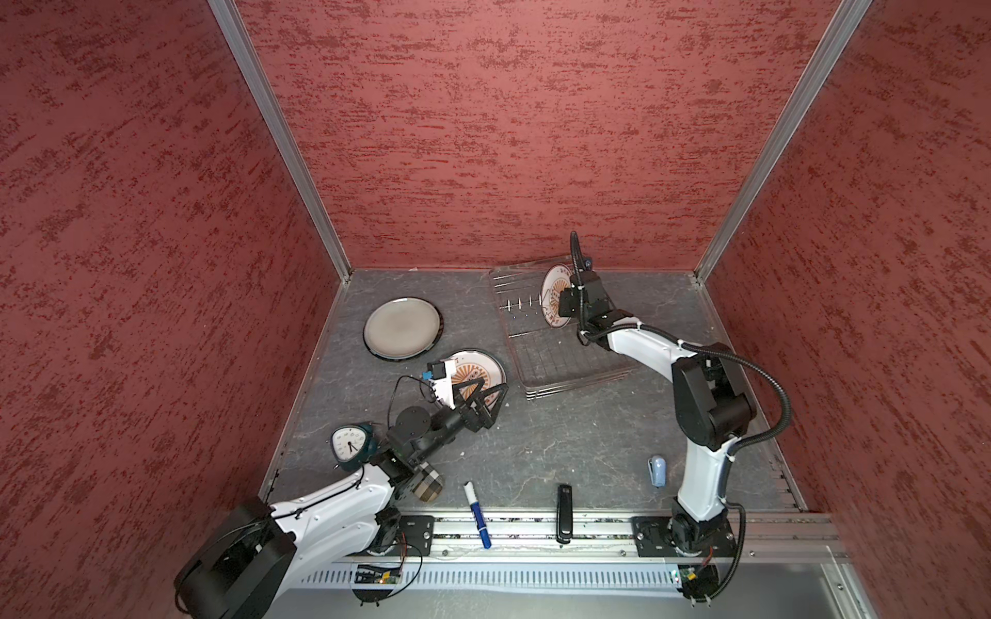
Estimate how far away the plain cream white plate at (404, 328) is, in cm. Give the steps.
Real span ≈ 22.1 cm
Endpoints: (364, 328), (443, 328)
Span in pixels = 443 - 364 = 79 px
Focal length ≈ 370 px
Depth = focal length * real span / span in pixels = 370 * 22.1 / 79 = 103.5 cm
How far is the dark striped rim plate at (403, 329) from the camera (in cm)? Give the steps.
Real span ≈ 22.3 cm
Endpoints: (363, 329), (443, 329)
Span in pixels = 443 - 363 = 80 px
Depth = focal length * real span / span in pixels = 370 * 22.3 / 80 = 103.1 cm
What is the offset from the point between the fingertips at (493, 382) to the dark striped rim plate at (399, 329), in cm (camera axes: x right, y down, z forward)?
-27.6, -9.3, 28.3
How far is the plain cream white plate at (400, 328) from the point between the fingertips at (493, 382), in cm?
40.6
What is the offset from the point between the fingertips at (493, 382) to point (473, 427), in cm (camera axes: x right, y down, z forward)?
-3.4, 6.8, -8.1
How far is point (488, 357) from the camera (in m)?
0.994
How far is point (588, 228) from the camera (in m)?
1.148
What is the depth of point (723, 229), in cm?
113.1
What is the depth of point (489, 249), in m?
1.213
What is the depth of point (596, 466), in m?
0.850
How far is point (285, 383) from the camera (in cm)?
95.7
